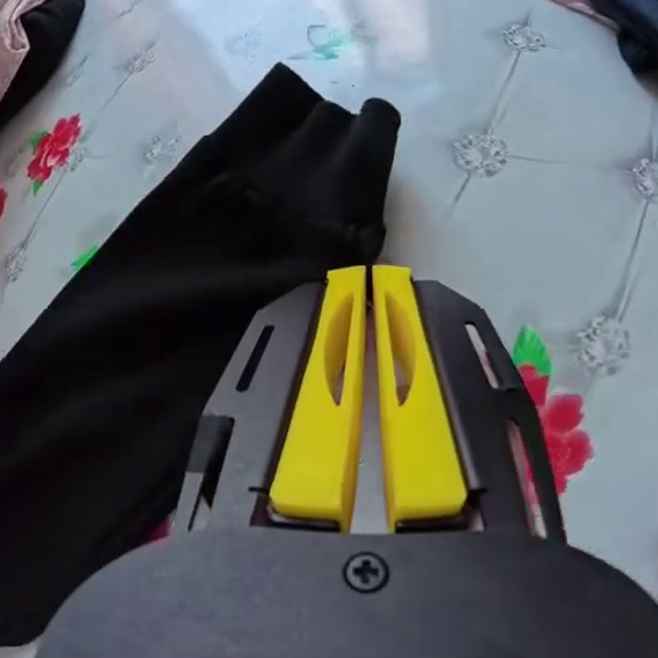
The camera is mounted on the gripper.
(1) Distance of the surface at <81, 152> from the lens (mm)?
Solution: Somewhere near 284 mm.
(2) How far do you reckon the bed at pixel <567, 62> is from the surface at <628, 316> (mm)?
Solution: 183 mm
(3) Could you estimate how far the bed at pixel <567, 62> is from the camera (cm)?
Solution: I'd say 19.3 cm.
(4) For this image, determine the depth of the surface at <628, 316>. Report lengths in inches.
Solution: Depth: 6.7 in.
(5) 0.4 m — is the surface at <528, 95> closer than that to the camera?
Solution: Yes.
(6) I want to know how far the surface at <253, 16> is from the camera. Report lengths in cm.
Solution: Its depth is about 26.1 cm.
